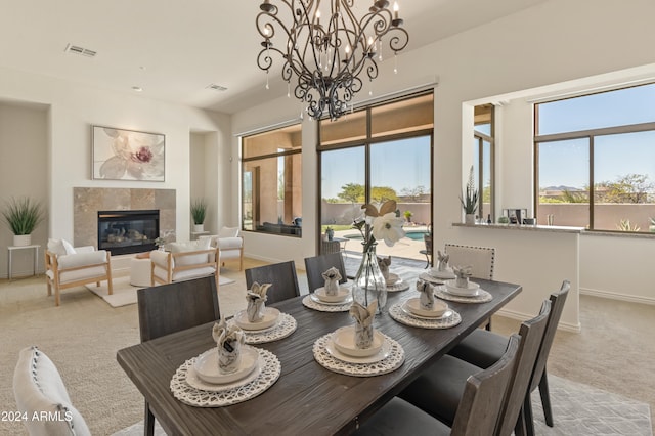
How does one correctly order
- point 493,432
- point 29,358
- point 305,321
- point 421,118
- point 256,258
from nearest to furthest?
point 29,358
point 493,432
point 305,321
point 421,118
point 256,258

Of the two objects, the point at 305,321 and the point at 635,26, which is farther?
the point at 635,26

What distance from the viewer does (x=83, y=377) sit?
95.9 inches

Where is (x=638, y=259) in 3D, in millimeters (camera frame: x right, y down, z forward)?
(4062, 542, 4176)

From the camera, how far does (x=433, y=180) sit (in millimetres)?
4207

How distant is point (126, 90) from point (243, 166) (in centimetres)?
268

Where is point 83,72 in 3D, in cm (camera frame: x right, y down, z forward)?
(-394, -235, 515)

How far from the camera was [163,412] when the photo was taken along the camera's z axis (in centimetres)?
95

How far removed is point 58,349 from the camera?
288cm

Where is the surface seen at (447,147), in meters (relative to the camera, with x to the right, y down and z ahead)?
(1.52, -0.88, 4.02)

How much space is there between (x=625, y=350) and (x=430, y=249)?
2180 mm

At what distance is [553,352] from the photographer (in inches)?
111

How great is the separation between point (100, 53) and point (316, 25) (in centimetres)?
404

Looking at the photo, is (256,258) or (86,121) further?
(256,258)

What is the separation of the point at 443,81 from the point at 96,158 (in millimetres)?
6065

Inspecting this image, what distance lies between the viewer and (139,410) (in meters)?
2.07

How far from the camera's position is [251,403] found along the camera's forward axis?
0.99m

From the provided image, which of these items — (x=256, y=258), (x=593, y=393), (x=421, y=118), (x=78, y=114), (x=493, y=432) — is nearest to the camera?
(x=493, y=432)

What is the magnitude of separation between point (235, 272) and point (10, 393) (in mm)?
3724

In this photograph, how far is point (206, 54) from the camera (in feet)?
14.9

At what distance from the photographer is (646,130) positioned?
14.0ft

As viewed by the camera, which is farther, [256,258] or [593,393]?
[256,258]

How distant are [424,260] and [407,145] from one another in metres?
1.83
